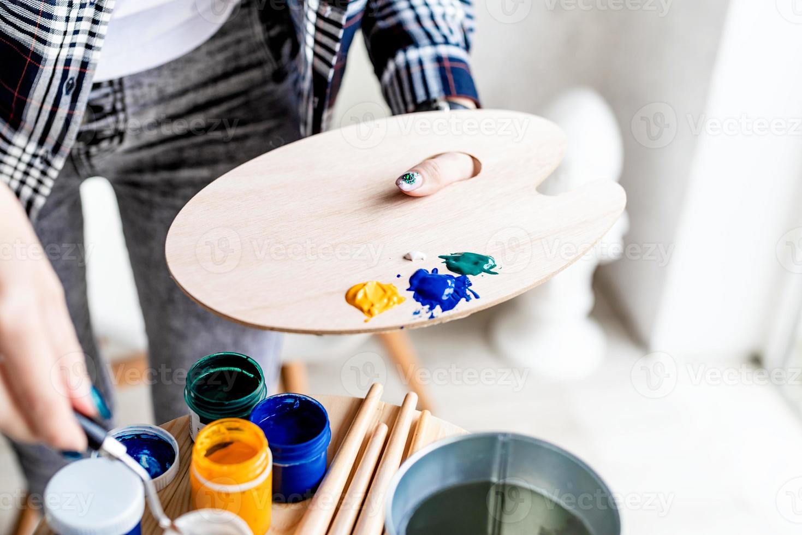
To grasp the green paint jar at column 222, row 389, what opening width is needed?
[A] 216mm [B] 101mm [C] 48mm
[C] 48mm
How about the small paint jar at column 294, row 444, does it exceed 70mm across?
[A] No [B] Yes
[A] No
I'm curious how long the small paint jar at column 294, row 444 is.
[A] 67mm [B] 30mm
[A] 67mm
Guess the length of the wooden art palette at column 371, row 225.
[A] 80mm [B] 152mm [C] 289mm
[C] 289mm
